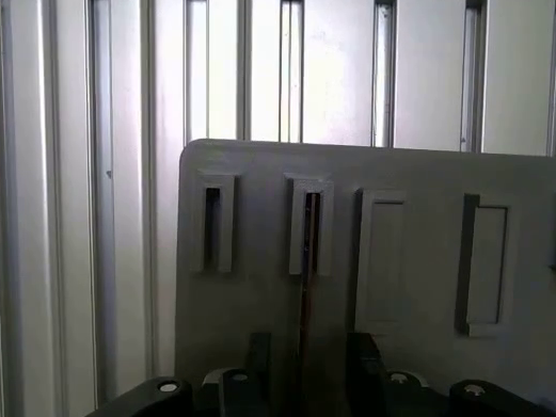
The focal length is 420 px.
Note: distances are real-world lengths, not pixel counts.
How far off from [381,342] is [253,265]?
64mm

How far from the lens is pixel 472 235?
17.1 centimetres

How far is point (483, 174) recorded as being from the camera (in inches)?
6.87

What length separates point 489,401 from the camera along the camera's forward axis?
0.101 m

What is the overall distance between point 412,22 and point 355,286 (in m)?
0.113

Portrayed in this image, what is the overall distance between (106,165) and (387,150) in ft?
0.385

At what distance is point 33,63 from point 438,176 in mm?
172

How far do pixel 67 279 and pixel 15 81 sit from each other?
0.278 feet

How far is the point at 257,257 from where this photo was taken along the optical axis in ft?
0.563

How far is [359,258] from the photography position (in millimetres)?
168

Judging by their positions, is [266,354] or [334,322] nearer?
[266,354]

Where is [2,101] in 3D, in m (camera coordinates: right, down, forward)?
(-0.115, -0.044, 0.174)

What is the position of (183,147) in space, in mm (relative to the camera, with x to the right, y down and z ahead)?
(-40, -25, 177)

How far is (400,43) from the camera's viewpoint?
179 mm

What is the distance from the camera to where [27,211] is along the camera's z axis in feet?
0.572

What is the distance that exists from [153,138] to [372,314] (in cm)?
11.6

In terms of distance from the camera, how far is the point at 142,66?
0.174 metres

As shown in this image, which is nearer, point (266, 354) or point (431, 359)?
point (266, 354)

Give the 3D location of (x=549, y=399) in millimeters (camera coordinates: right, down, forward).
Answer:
(119, 84, 183)

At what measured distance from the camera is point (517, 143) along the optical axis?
18.3 centimetres

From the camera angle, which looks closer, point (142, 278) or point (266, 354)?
point (266, 354)
